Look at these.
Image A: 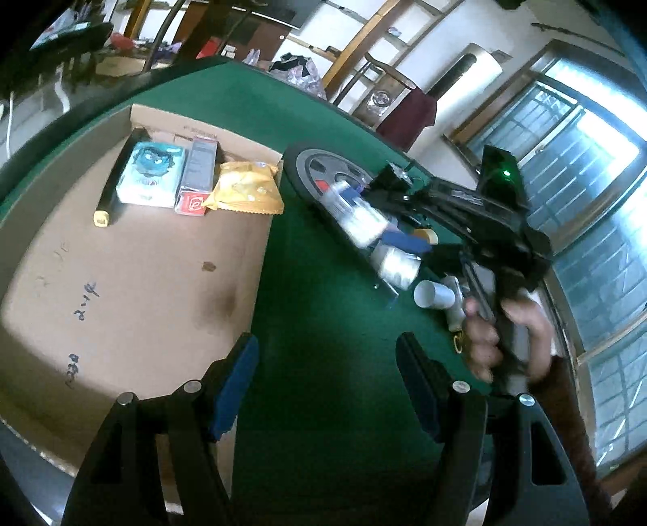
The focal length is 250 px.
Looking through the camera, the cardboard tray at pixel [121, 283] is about 12cm away.
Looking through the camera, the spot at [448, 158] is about 165cm away.
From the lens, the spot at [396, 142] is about 115cm away.
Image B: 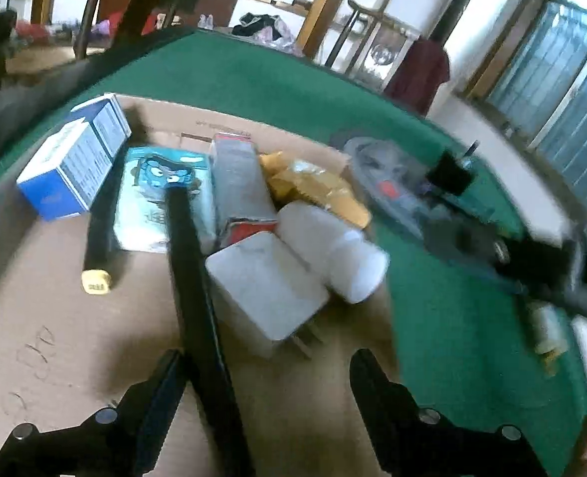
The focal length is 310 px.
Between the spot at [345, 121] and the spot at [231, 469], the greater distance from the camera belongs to the spot at [345, 121].
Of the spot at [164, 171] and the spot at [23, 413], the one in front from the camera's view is the spot at [23, 413].
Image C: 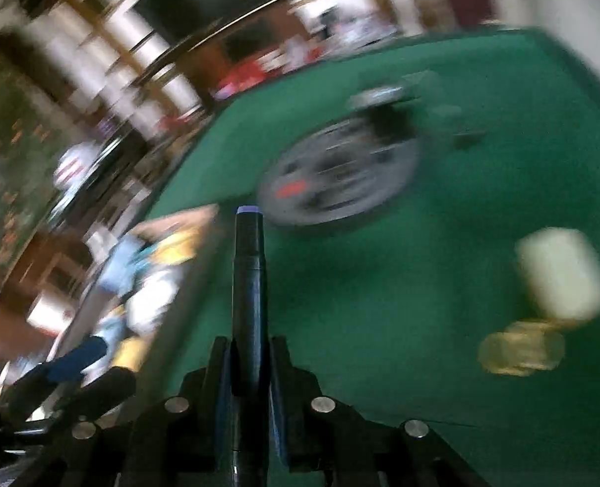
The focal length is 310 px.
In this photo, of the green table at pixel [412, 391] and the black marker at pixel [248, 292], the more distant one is the green table.
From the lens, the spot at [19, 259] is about 178cm away.
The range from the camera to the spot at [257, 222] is 14cm.
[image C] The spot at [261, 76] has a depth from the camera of 209cm.
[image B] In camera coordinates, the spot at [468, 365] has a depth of 21cm.
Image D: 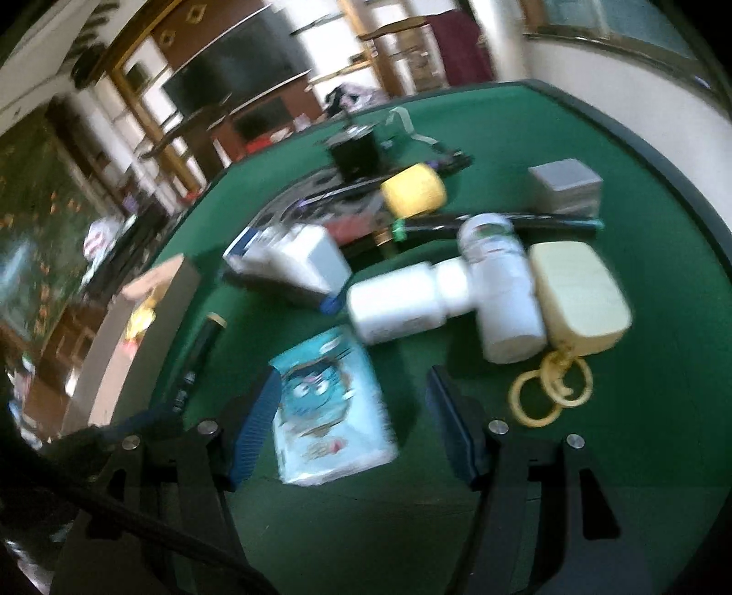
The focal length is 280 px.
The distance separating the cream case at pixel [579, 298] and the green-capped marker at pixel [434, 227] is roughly 10cm.
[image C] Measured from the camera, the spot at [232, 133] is 59cm away.
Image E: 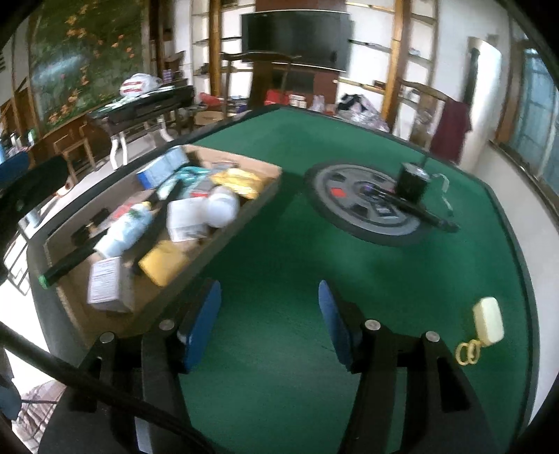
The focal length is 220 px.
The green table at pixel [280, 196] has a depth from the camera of 30cm.
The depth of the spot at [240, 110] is 205cm.
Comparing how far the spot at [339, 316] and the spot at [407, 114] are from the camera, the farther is the spot at [407, 114].
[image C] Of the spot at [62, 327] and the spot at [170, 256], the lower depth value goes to the spot at [170, 256].
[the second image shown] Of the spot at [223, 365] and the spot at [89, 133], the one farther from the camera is the spot at [89, 133].
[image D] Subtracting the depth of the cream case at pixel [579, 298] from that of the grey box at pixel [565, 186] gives 3cm.
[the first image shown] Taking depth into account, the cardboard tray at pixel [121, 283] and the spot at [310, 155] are 31cm apart.
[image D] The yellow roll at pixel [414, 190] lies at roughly 18cm from the camera.
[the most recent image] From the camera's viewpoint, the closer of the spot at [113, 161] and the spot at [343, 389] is the spot at [343, 389].
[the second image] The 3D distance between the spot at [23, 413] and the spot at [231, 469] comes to 9cm.
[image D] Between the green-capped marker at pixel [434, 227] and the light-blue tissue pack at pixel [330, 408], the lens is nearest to the light-blue tissue pack.
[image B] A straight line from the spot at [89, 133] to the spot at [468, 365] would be 31cm long.
